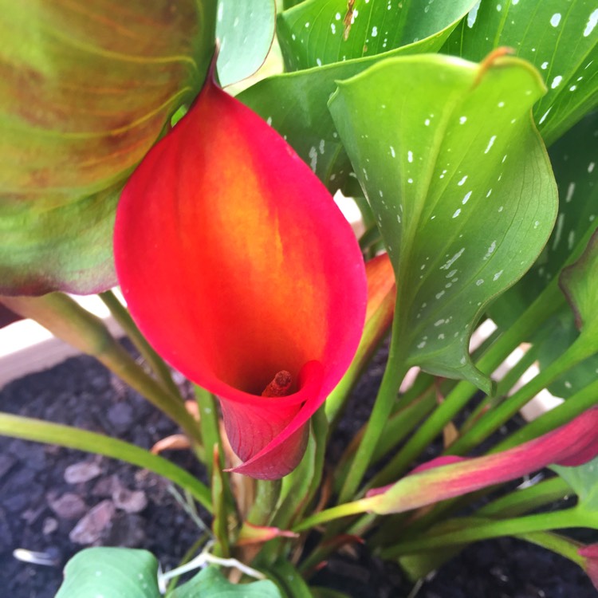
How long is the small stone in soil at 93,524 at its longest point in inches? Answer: 1.0 inches.
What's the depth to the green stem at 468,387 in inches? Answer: 12.8 inches.
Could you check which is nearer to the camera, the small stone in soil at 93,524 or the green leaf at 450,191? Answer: The green leaf.
